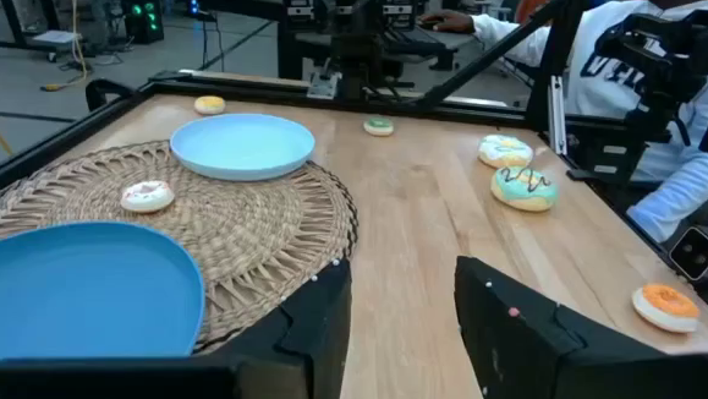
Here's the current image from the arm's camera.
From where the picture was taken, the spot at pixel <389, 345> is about 30 centimeters away.
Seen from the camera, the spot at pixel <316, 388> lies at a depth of 6 centimeters.
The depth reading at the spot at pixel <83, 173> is 47 centimeters.
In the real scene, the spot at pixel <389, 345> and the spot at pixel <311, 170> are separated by 28 centimeters, point to point.
